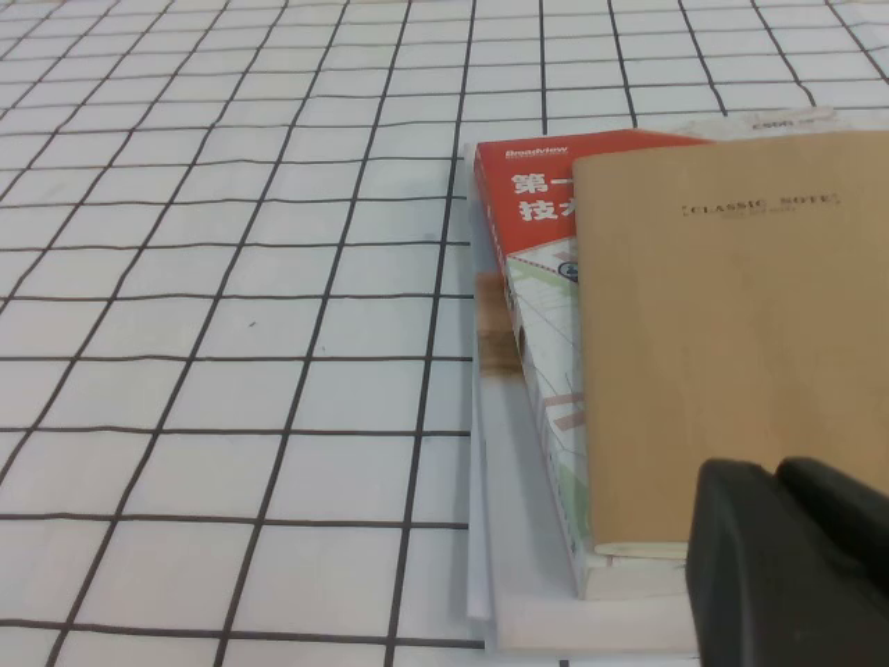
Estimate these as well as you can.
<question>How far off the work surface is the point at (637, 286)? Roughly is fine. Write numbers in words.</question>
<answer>Three centimetres</answer>
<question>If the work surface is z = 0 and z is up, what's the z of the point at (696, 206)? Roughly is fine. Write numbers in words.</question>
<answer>Three centimetres</answer>
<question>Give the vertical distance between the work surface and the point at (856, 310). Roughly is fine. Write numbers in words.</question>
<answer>Three centimetres</answer>
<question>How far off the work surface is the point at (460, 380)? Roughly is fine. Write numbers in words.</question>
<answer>Zero centimetres</answer>
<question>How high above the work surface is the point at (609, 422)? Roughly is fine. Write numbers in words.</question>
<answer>Three centimetres</answer>
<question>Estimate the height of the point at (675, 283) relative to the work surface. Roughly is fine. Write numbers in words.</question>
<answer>Three centimetres</answer>
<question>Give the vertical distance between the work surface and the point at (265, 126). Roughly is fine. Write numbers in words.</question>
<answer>Zero centimetres</answer>
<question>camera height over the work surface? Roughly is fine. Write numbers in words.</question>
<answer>Twenty-two centimetres</answer>
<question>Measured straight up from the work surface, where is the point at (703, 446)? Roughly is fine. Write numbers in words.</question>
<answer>Three centimetres</answer>
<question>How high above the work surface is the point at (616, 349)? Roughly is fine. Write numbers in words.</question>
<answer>Three centimetres</answer>
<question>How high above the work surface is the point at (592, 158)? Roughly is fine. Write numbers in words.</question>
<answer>Three centimetres</answer>
